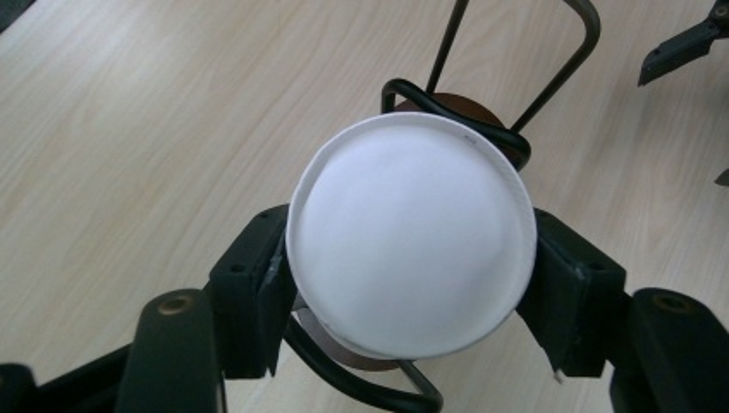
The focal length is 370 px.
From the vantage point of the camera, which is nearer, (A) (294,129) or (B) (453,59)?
(A) (294,129)

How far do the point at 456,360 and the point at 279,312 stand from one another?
19.4 cm

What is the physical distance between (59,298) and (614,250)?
15.03 inches

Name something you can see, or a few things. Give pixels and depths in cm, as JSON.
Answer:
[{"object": "cup", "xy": [411, 236], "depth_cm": 7.9}]

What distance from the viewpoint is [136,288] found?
24.9 centimetres

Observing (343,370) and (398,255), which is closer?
(398,255)

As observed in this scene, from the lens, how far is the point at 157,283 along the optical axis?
25.0cm

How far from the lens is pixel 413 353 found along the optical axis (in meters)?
0.076

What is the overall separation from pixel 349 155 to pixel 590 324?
0.059m

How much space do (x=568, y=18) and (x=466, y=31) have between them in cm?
9.1

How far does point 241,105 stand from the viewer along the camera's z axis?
0.948 ft

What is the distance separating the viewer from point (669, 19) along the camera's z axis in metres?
0.321

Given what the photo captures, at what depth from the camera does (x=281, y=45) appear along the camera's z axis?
1.002ft

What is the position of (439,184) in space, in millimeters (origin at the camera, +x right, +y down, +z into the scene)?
(16, -5, 81)

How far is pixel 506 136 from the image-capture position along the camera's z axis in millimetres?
142

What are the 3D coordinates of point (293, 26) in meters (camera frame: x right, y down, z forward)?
(-0.060, -0.151, 0.311)

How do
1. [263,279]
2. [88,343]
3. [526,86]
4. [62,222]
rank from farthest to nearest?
[526,86]
[62,222]
[88,343]
[263,279]

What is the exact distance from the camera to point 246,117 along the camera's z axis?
286mm
